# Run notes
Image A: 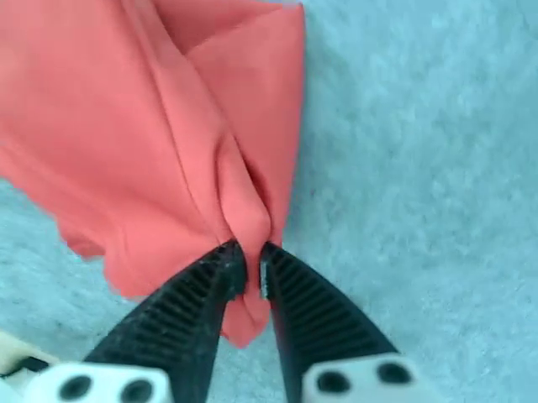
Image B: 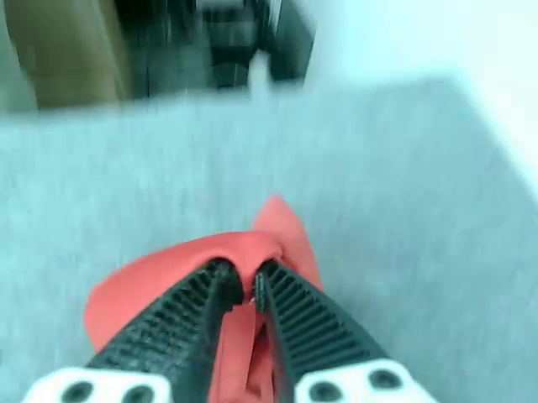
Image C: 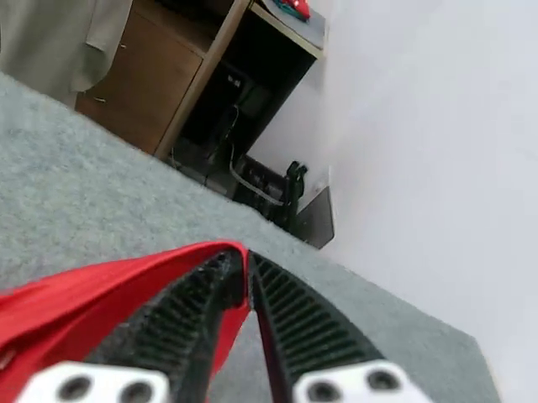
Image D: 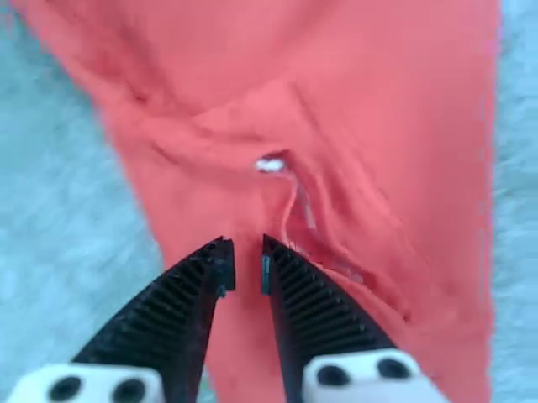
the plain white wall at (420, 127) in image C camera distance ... 101.1 centimeters
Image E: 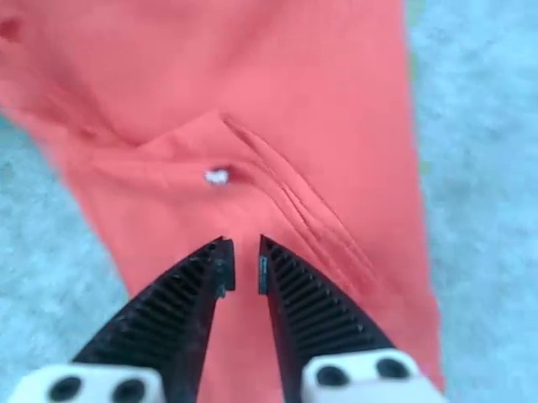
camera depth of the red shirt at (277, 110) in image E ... 13.6 centimeters
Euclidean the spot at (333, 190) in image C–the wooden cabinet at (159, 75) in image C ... 67.1 centimeters
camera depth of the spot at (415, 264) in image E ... 16.9 centimeters
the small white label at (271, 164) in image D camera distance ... 13.6 centimeters
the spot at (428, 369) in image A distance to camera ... 28.7 centimeters
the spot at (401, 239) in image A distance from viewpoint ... 24.6 centimeters
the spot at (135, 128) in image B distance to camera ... 47.3 centimeters
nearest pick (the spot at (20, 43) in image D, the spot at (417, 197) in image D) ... The spot at (20, 43) in image D
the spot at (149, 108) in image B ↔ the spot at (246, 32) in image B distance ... 125.2 centimeters
